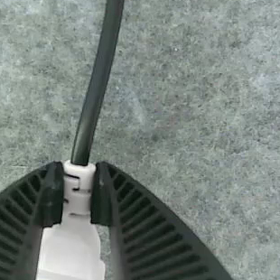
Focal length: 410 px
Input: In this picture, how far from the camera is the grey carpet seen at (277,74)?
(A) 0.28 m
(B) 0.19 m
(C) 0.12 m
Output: B
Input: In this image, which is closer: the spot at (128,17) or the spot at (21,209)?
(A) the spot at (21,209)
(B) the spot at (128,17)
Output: A
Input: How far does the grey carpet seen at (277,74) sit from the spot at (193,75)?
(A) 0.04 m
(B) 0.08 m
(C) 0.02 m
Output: A
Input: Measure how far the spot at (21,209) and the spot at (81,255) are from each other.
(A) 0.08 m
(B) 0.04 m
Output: B
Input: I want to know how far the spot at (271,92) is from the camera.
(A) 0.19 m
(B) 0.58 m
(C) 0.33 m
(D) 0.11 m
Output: A
